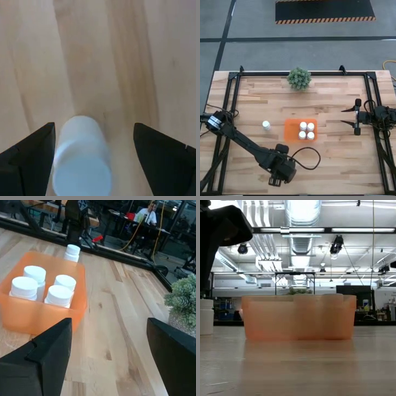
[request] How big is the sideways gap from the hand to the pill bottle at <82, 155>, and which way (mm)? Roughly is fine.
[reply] That's 8 mm to the left.
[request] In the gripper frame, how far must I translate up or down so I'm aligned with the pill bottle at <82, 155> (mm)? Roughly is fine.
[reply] Jog 22 mm down.
